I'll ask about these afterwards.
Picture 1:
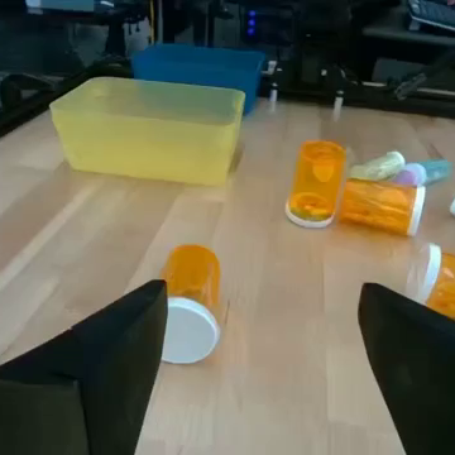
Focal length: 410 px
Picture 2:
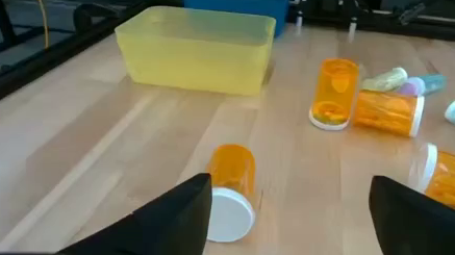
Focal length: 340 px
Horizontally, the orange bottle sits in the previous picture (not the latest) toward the right.
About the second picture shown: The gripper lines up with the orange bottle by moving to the right.
